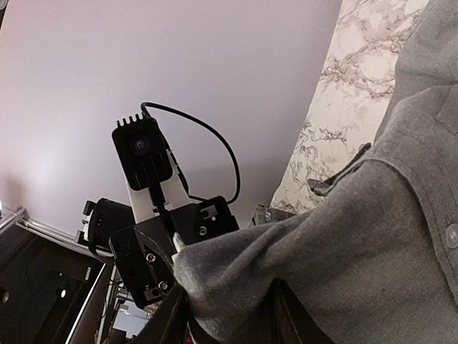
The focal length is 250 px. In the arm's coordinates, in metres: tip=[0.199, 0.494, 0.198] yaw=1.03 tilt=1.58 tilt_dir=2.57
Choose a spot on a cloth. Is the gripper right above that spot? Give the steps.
Cloth: pixel (368, 261)
Going straight down, the gripper lands at: (445, 305)
Offset right in the image ≈ 0.035 m (as if seen from straight overhead; perspective puts the point's pixel left of the landing spot)
Offset up in the image ≈ -0.002 m
Image right, in the arm's axes = (cos(yaw), sin(yaw)) = (cos(1.03), sin(1.03)) = (0.515, 0.857)
Image up, in the arm's axes = (-sin(yaw), cos(yaw)) = (-0.857, 0.515)
Move = offset right × image right + offset up × image up = 0.035 × (0.515, 0.857) + (-0.002) × (-0.857, 0.515) = (0.020, 0.029) m
New position = tip + move = (0.199, 0.494) + (0.020, 0.029) = (0.219, 0.523) m
Length of the move = √(0.020² + 0.029²) = 0.035 m
Lined up (within 0.02 m)? 0.035 ≥ 0.02, so no
